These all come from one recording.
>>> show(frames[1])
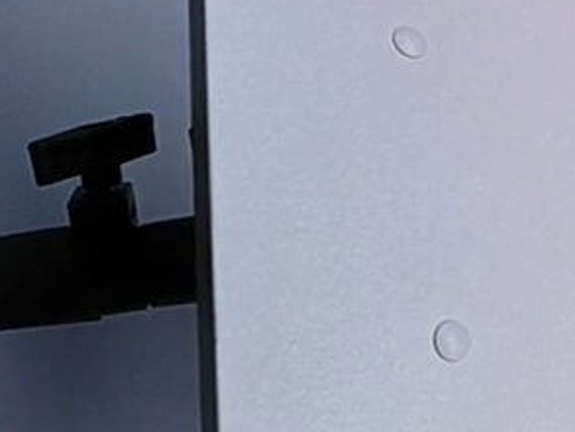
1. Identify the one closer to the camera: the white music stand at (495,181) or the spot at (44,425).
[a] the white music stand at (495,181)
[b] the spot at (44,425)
a
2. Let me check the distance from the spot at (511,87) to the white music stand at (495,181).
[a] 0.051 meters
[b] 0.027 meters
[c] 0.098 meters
b
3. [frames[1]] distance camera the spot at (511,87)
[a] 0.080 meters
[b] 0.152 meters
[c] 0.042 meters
b
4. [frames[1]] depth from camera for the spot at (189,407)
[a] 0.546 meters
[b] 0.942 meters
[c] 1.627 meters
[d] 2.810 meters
a
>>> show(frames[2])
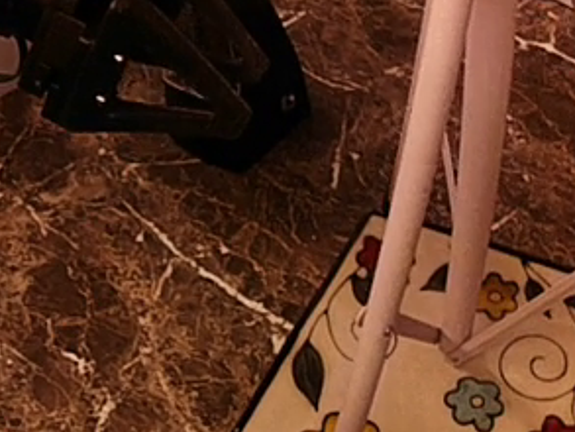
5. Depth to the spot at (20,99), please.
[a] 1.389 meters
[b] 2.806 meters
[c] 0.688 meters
c
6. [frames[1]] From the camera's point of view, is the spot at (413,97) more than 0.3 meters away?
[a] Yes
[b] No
b
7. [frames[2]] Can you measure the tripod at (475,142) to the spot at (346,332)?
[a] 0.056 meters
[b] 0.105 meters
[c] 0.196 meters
c
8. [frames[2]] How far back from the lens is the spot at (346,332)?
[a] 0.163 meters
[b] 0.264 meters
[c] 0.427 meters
c
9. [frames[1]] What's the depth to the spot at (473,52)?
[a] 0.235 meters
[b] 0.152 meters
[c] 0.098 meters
b
